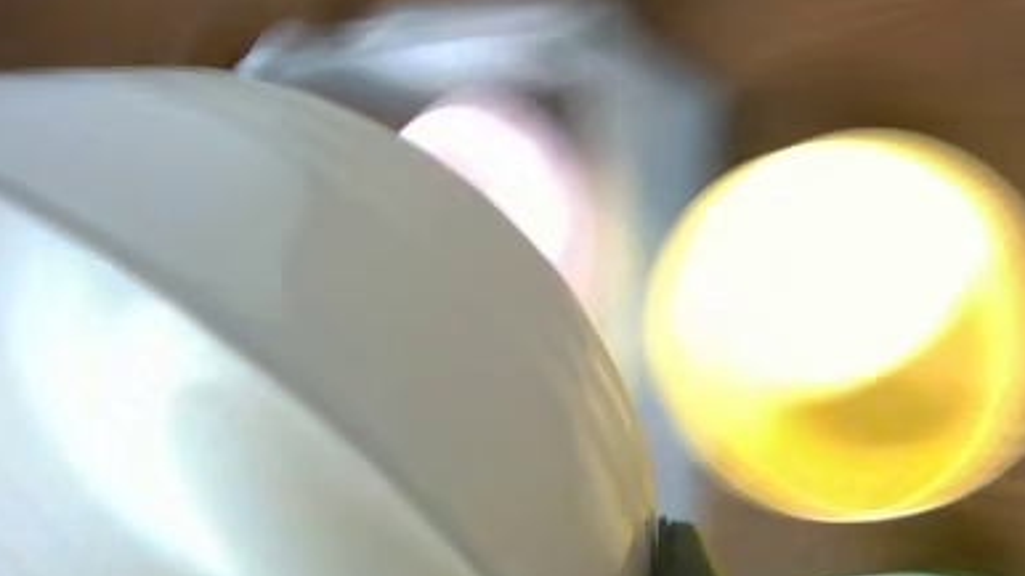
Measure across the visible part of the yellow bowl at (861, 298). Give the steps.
Real size ≈ 12.7 cm
Edges: (788, 150), (931, 507)
Size in the image = √((931 − 788)² + (507 − 150)²) = 385 px
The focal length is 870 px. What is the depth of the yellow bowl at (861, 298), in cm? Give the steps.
Distance = focal length × real size / size in the image = 870 × 12.7 / 385 = 28.7 cm
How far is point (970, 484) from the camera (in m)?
0.29
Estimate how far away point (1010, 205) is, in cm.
28.7
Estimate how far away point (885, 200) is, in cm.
30.5
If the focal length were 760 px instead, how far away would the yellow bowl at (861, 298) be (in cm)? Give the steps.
Distance = focal length × real size / size in the image = 760 × 12.7 / 385 = 25.1 cm
